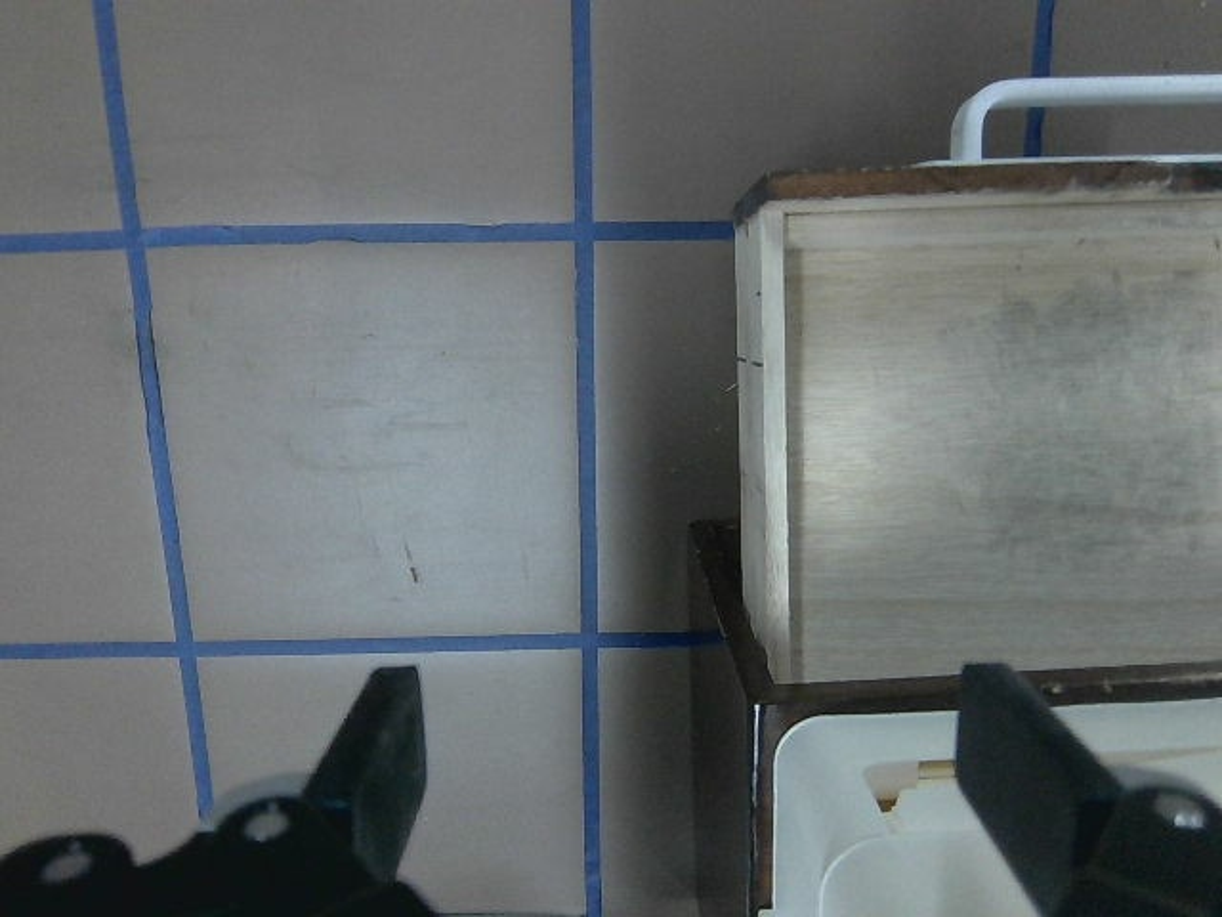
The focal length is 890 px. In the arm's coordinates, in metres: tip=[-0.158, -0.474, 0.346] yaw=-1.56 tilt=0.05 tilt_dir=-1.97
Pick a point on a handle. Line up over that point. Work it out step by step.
Handle: at (1177, 90)
Spot straight below the gripper: (635, 389)
Gap right in the picture: about 0.223 m
Gap up in the picture: about 0.135 m
Picture right, in the arm's axes = (cos(yaw), sin(yaw)) = (cos(-1.56), sin(-1.56)) = (0.011, -1.000)
Picture up, in the arm's axes = (-sin(yaw), cos(yaw)) = (1.000, 0.011)
Move = gap right * picture right + gap up * picture up = 0.223 * (0.011, -1.000) + 0.135 * (1.000, 0.011) = (0.137, -0.222) m
Target = tip + move = (-0.158, -0.474) + (0.137, -0.222) = (-0.021, -0.696) m
Length of the move = sqrt(0.137^2 + (-0.222)^2) = 0.261 m
Already lined up (within 0.02 m)? 0.261 >= 0.02, so no
